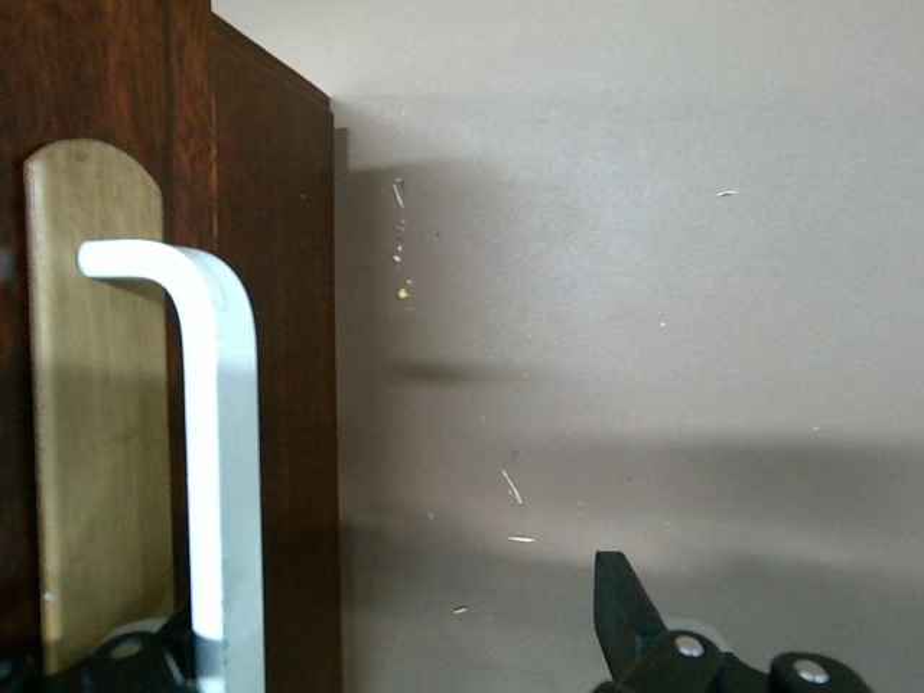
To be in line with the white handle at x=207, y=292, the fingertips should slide 4.0 cm to the left.
